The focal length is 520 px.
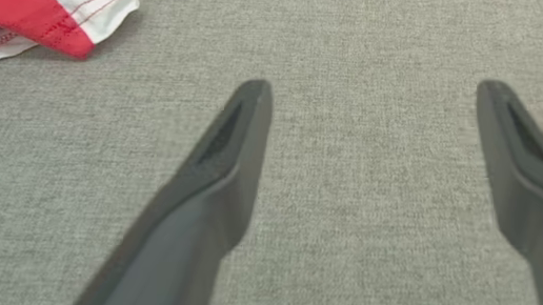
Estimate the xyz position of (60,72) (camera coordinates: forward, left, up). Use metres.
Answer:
(0.222, 0.084, 0.033)

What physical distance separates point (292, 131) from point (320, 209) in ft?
0.108

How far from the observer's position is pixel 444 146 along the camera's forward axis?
7.13 inches

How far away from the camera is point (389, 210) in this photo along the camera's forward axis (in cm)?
17.0

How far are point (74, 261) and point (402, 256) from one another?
100mm

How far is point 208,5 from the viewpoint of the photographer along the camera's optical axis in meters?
0.239

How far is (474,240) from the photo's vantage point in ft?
0.529

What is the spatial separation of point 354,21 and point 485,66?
0.201 feet

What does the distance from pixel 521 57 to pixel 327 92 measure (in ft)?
0.275

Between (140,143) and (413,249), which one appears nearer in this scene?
(413,249)

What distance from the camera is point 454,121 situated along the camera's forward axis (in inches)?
7.34

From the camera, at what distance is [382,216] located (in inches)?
6.67

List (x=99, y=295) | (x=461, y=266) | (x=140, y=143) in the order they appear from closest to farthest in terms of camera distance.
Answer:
(x=99, y=295) < (x=461, y=266) < (x=140, y=143)

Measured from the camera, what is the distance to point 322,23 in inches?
8.85

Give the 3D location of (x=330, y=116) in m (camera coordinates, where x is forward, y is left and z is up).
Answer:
(0.194, -0.023, 0.014)

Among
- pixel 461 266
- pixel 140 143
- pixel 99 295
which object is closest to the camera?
pixel 99 295

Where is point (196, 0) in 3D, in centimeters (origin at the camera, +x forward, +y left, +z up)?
(24.1, 3.5, 7.1)

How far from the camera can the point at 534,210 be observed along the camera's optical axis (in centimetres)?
7.8

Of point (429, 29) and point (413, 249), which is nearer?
point (413, 249)

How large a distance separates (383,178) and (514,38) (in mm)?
94

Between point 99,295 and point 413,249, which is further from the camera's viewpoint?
point 413,249

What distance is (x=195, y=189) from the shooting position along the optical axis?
0.083 meters
